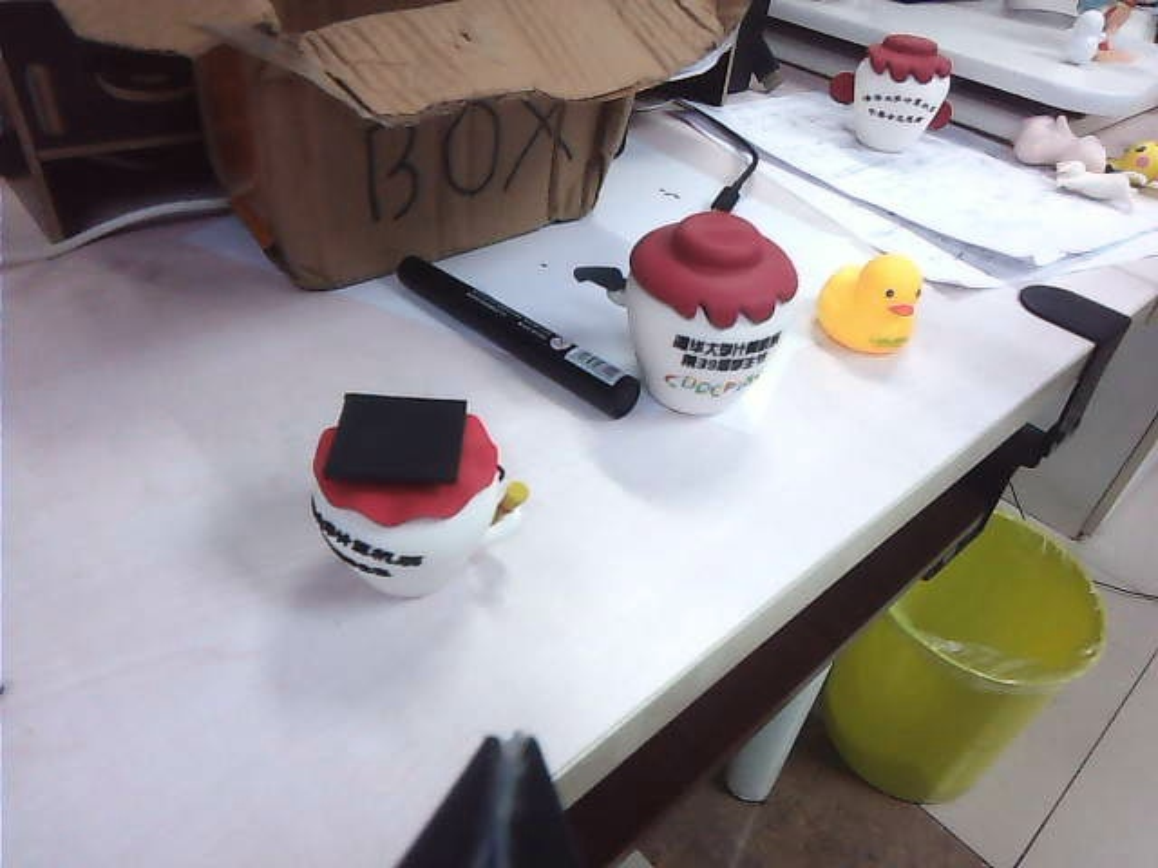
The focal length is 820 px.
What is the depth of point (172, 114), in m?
0.385
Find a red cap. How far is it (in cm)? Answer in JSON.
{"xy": [710, 313], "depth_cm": 28.9}
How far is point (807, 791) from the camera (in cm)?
100.0
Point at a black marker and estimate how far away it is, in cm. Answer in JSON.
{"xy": [516, 333], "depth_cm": 34.9}
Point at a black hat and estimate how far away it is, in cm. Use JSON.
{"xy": [398, 440], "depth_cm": 22.6}
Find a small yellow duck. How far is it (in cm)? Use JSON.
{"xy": [869, 304], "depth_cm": 37.2}
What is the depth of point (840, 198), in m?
0.531
